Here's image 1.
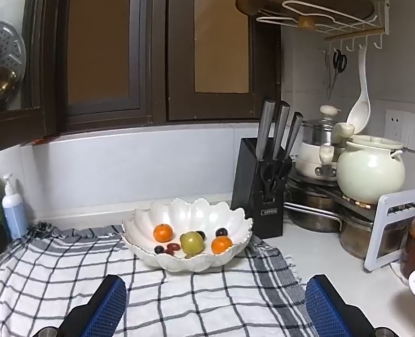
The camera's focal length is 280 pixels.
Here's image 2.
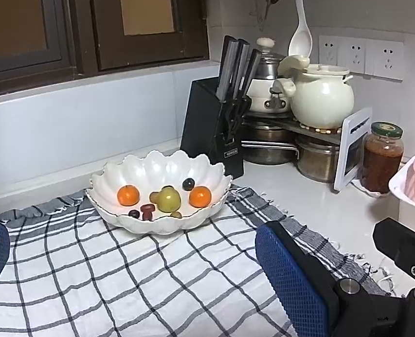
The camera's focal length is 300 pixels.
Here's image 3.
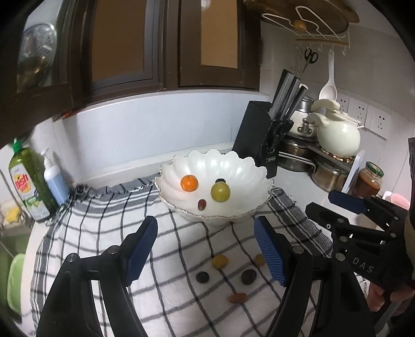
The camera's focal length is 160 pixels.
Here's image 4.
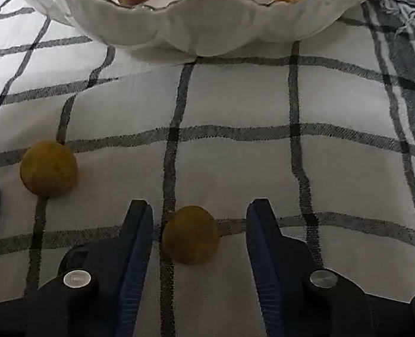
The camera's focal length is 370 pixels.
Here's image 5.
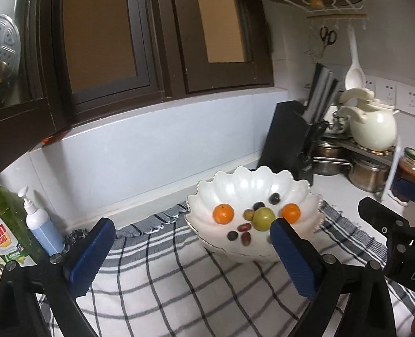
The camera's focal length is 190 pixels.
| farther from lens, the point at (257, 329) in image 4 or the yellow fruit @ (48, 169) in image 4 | the yellow fruit @ (48, 169) in image 4 |
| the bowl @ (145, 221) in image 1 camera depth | 64 centimetres |
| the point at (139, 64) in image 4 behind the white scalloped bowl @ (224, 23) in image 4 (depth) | 6 centimetres |
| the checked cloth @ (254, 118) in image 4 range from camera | 18 centimetres |
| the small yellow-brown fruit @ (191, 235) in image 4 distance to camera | 13 centimetres |
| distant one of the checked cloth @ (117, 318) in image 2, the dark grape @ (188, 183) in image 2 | the dark grape |
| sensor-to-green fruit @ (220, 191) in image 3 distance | 37 centimetres |
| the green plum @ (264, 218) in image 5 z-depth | 35 centimetres |
